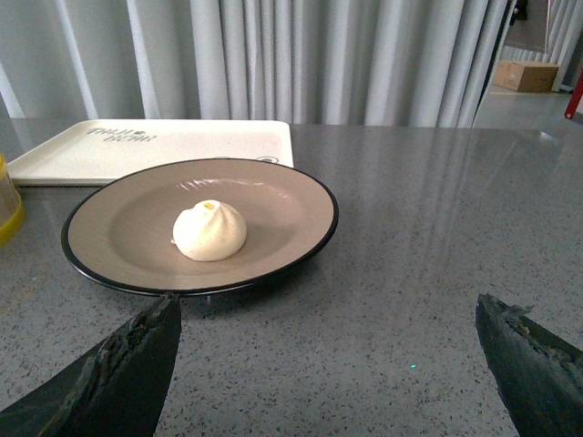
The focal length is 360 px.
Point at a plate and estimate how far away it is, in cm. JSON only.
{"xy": [282, 206], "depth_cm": 35.1}
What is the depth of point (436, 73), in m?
0.685
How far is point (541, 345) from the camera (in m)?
0.077
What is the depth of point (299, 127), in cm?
70.4
